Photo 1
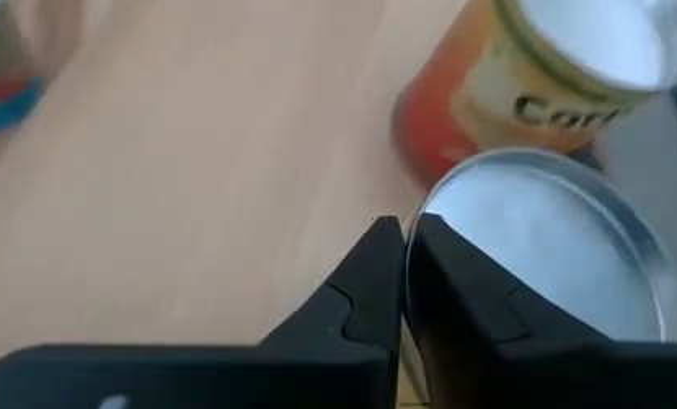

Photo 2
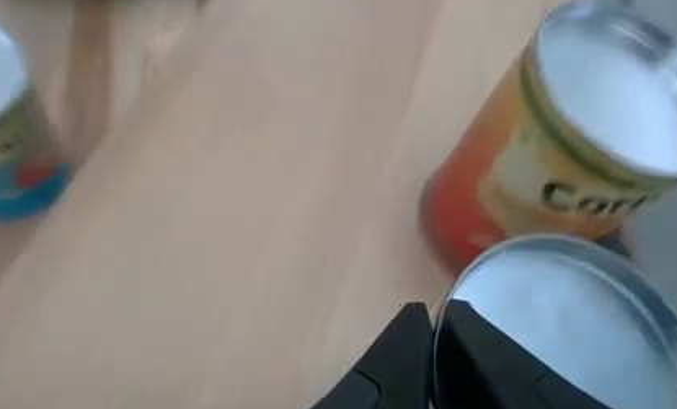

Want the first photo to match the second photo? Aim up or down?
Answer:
Up.
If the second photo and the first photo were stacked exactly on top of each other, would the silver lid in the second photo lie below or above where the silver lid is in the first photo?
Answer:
Below.
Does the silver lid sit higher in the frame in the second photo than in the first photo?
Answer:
No.
